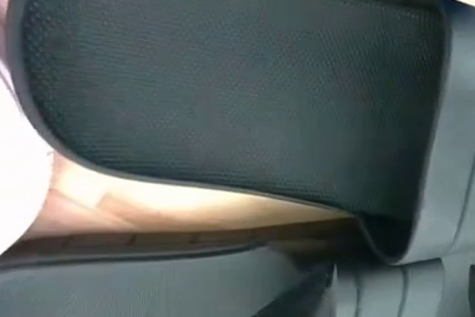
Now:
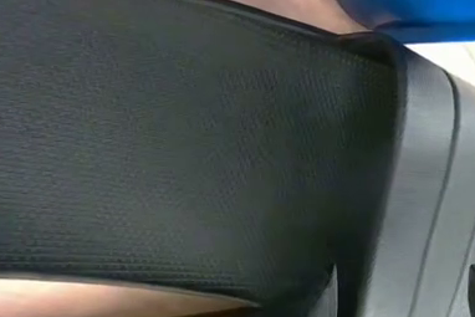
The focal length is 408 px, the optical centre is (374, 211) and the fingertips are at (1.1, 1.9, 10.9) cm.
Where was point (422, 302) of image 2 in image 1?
[470, 214]
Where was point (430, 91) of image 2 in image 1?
[474, 37]
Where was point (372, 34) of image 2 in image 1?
out of view
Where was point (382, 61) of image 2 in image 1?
[433, 14]
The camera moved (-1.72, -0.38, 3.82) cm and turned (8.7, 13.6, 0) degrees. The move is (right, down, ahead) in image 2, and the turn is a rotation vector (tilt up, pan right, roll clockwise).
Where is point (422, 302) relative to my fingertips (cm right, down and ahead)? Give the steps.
In image 1: (470, 214)
Lens distortion: small
Corrected for the turn = (470, 214) rotated by (-8.7, -13.6, 0) degrees = (372, 276)
Disparity in x = 372 - 422 = -50 px
Pixels from centre = 372 - 374 = -2 px
Depth = (focal length * move right - pixels from centre * move ahead) / disparity = (408 * (-1.72) - (-2) * 3.82) / (-50) = (-701.76 - (-7.64)) / (-50) = -694.12 / (-50) = 13.9 cm
Right of the camera = (x - centre x) * depth / focal length = (422 - 374) * 13.9 / 408 = 1.6 cm
Down from the camera = (y - centre y) * depth / focal length = (302 - 211) * 13.9 / 408 = 3.1 cm
Offset = (right, down, depth) - fingertips = (1.6, 3.1, 13.9) - (1.1, 1.9, 10.9) = (0.5, 1.2, 3.0) cm
Would closing now pinch that exact spot? no
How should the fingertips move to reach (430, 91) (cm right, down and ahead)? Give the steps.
In image 1: (474, 37)
Lens distortion: small
Corrected for the turn = (474, 37) rotated by (-8.7, -13.6, 0) degrees = (373, 110)
Disparity in x = 373 - 430 = -57 px
Pixels from centre = 373 - 374 = -1 px
Depth = (focal length * move right - pixels from centre * move ahead) / disparity = (408 * (-1.72) - (-1) * 3.82) / (-57) = (-701.76 - (-3.82)) / (-57) = -697.94 / (-57) = 12.2 cm
Right of the camera = (x - centre x) * depth / focal length = (430 - 374) * 12.2 / 408 = 1.7 cm
Down from the camera = (y - centre y) * depth / focal length = (91 - 211) * 12.2 / 408 = -3.6 cm
Offset = (right, down, depth) - fingertips = (1.7, -3.6, 12.2) - (1.1, 1.9, 10.9) = (0.6, -5.5, 1.3) cm
Would closing now pinch that exact spot? no
